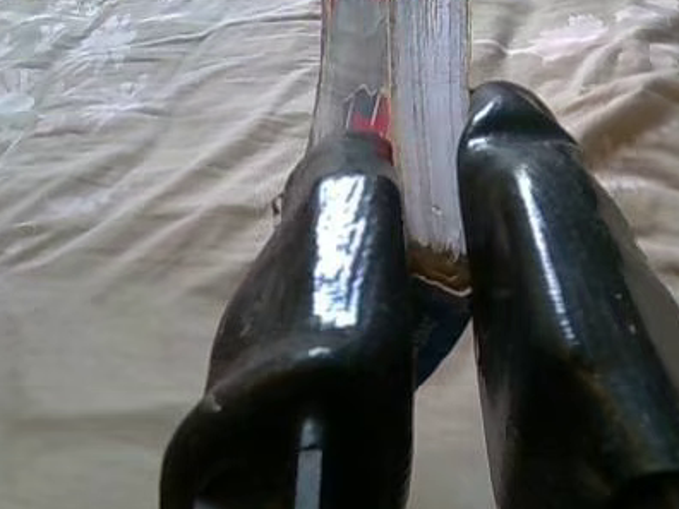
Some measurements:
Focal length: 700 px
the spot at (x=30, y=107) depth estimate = 24.5 in
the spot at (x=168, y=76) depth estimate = 23.7 in
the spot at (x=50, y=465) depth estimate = 15.1 in
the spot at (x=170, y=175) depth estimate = 20.1 in
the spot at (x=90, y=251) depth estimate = 18.9 in
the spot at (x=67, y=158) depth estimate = 22.0 in
